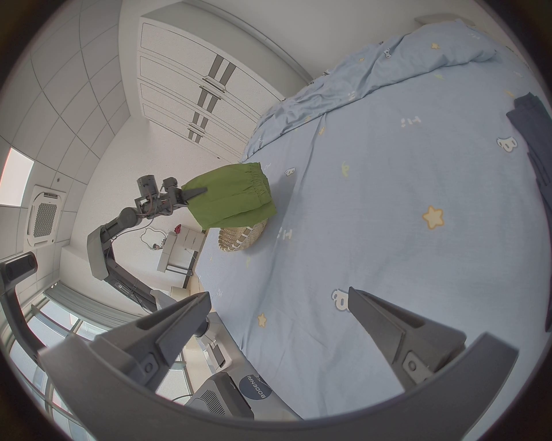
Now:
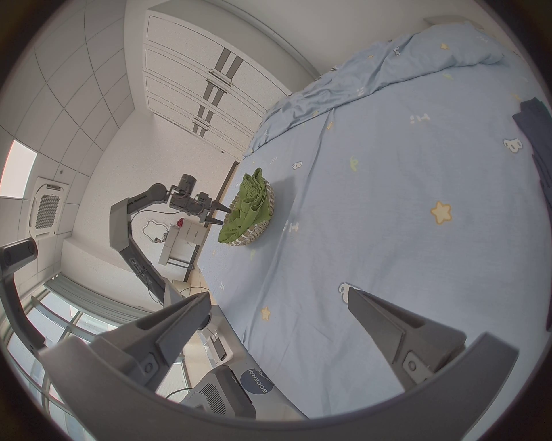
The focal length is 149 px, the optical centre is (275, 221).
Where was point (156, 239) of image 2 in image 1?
[155, 246]
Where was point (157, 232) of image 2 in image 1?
[155, 239]
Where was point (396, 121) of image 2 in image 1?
[387, 125]
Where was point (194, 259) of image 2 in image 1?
[192, 265]
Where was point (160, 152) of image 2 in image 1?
[156, 158]
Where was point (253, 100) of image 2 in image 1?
[247, 106]
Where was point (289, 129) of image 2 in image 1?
[282, 135]
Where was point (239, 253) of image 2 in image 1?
[236, 260]
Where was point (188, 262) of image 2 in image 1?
[186, 268]
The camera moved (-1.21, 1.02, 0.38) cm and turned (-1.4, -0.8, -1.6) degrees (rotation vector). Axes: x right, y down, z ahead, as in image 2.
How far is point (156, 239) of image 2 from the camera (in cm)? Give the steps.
Same point in image 1: (155, 246)
Lens distortion: too large to triangulate
Estimated depth: about 264.9 cm
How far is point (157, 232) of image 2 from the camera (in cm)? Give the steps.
Same point in image 1: (155, 239)
Lens distortion: too large to triangulate
Estimated depth: about 267.3 cm
